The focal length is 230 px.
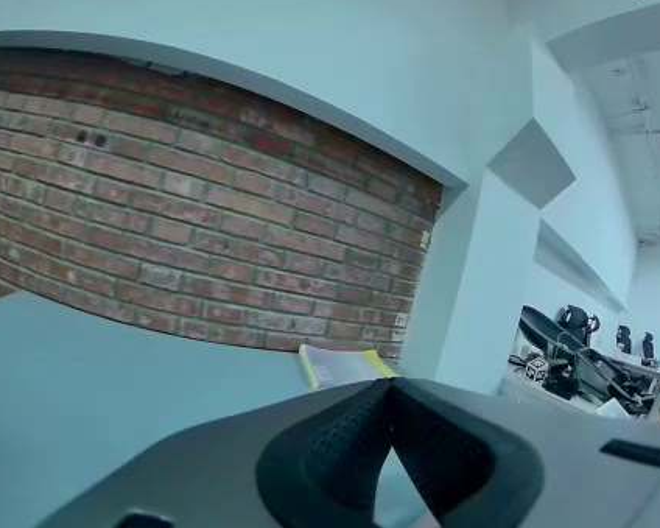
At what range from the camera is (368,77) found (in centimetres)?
52.5

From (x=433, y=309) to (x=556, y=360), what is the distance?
25.45 inches

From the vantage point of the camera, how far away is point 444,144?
0.616m

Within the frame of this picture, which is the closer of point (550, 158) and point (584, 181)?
point (550, 158)

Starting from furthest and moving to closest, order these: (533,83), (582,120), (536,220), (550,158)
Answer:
(582,120) → (536,220) → (550,158) → (533,83)

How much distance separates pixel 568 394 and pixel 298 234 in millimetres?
1156

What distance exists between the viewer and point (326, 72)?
1.632 feet

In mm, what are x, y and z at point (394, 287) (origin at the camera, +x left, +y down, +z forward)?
(-218, 81, 778)

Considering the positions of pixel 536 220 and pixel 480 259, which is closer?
pixel 480 259

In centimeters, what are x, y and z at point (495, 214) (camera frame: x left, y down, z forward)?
(-54.0, -17.0, 64.1)

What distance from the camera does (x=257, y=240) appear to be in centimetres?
64.0

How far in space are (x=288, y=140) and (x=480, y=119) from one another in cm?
65.2

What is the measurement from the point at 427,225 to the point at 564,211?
2.969 feet

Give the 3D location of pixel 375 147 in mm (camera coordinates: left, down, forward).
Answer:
(-135, -377, 699)

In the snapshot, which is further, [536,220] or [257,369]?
[536,220]

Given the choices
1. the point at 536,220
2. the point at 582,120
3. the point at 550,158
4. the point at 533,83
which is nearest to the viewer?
the point at 533,83

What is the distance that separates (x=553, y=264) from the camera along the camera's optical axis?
43.57 inches

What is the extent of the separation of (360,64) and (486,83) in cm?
53.5

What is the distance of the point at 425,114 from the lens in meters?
0.585

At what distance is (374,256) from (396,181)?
263 mm

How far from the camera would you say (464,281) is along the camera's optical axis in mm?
631

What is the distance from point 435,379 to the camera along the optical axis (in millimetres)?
639

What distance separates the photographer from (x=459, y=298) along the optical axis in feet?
2.075
